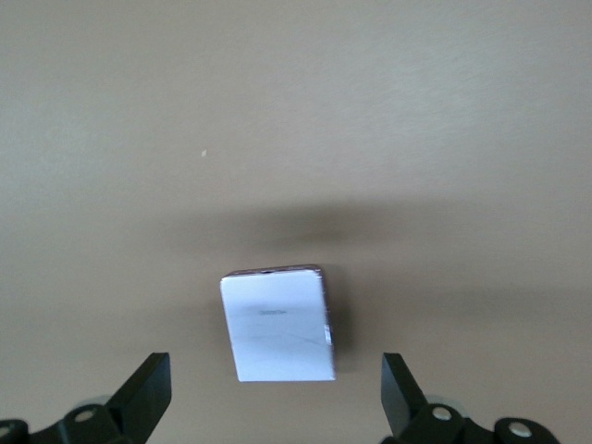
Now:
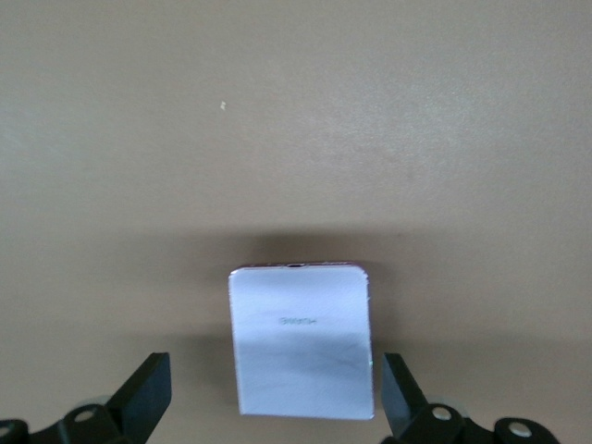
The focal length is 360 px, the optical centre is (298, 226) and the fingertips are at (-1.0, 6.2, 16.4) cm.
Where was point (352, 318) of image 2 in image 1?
[313, 308]
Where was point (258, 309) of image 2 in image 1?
[243, 305]
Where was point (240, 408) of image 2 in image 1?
[238, 377]
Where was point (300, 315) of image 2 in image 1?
[274, 308]
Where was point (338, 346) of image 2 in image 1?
[303, 329]
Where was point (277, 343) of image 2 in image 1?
[259, 329]
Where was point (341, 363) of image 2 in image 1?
[307, 341]
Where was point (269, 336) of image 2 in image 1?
[253, 324]
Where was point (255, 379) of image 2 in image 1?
[245, 356]
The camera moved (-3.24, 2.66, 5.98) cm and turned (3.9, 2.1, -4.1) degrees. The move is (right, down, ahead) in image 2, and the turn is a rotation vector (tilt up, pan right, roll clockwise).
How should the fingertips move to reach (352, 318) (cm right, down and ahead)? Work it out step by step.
In image 1: (313, 308)
Lens distortion: small
With the camera's turn undone = (313, 308) rotated by (-3.9, -2.1, 4.1) degrees = (293, 335)
Shift in x = 293 - 352 = -59 px
Pixels from centre = 293 - 298 = -5 px
Depth = (focal length × move right - pixels from centre × move ahead) / shift = (360 × (-3.24) - (-5) × 5.98) / (-59) = (-1166.4 - (-29.9)) / (-59) = -1136.5 / (-59) = 19.3 cm
Right of the camera = (x - centre x) × depth / focal length = (352 - 298) × 19.3 / 360 = 2.9 cm
Down from the camera = (y - centre y) × depth / focal length = (318 - 226) × 19.3 / 360 = 4.9 cm
Offset = (right, down, depth) - fingertips = (2.9, 4.9, 19.3) - (-1.0, 6.2, 16.4) = (3.9, -1.3, 2.9) cm
Is that point where the fingertips would close? no
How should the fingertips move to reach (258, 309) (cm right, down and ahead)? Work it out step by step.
In image 1: (243, 305)
Lens distortion: small
With the camera's turn undone = (243, 305) rotated by (-3.9, -2.1, 4.1) degrees = (222, 327)
Shift in x = 222 - 258 = -36 px
Pixels from centre = 222 - 298 = -76 px
Depth = (focal length × move right - pixels from centre × move ahead) / shift = (360 × (-3.24) - (-76) × 5.98) / (-36) = (-1166.4 - (-454.48)) / (-36) = -711.92 / (-36) = 19.8 cm
Right of the camera = (x - centre x) × depth / focal length = (258 - 298) × 19.8 / 360 = -2.2 cm
Down from the camera = (y - centre y) × depth / focal length = (309 - 226) × 19.8 / 360 = 4.6 cm
Offset = (right, down, depth) - fingertips = (-2.2, 4.6, 19.8) - (-1.0, 6.2, 16.4) = (-1.2, -1.6, 3.4) cm
Is that point where the fingertips would close? no
